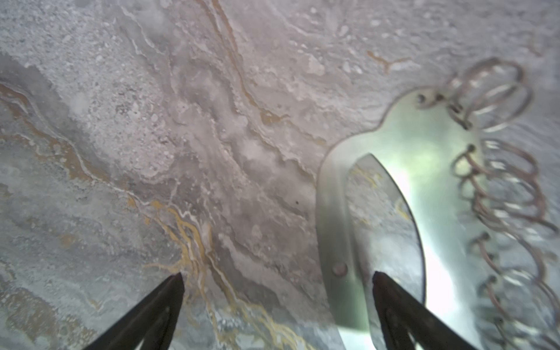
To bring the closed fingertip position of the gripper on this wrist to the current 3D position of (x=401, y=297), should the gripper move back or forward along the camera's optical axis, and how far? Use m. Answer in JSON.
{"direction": "back", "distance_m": 0.019}

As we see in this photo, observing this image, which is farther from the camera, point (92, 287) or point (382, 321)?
point (92, 287)

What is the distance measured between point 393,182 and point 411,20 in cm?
7.5

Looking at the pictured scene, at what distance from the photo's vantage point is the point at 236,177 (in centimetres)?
10.6

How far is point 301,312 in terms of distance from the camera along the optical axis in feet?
0.349

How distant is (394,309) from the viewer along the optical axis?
0.258ft

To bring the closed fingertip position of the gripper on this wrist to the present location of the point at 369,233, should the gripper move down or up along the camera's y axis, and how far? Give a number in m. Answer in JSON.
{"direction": "up", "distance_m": 0.021}

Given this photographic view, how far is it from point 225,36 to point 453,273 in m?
0.164

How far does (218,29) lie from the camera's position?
10.4 cm

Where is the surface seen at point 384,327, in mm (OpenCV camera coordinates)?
(47, 64, 87)

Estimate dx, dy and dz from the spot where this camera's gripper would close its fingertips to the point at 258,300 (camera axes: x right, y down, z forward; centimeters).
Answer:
(-1.0, 1.5, 1.4)

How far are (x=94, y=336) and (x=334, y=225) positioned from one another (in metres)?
0.156

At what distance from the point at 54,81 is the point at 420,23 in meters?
0.201

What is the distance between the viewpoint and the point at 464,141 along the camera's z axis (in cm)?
9.6

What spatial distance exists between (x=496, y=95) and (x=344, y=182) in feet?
0.266

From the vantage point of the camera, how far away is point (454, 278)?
0.099m

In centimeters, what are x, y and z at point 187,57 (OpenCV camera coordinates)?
(-4.9, -5.8, 10.6)

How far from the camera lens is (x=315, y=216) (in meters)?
0.104

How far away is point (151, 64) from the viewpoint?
10.8 centimetres

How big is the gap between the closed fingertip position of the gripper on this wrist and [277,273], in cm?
1.3

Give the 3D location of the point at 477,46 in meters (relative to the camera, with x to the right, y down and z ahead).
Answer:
(0.096, -0.056, 0.094)

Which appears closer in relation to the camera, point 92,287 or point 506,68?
point 506,68

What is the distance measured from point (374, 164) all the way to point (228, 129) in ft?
0.255

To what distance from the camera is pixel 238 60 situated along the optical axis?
0.104 metres
